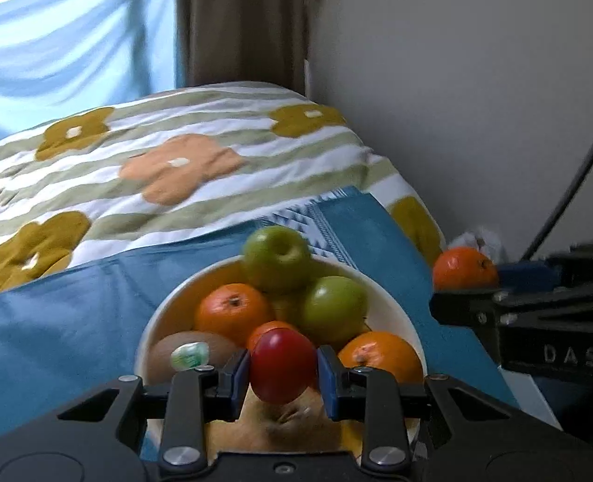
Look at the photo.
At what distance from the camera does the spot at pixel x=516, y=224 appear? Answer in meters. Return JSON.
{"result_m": 0.698}
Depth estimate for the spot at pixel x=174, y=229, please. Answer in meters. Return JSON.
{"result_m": 0.640}
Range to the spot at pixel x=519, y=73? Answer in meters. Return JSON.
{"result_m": 0.568}
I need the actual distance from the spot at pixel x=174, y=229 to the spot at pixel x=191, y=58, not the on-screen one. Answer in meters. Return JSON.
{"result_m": 0.922}
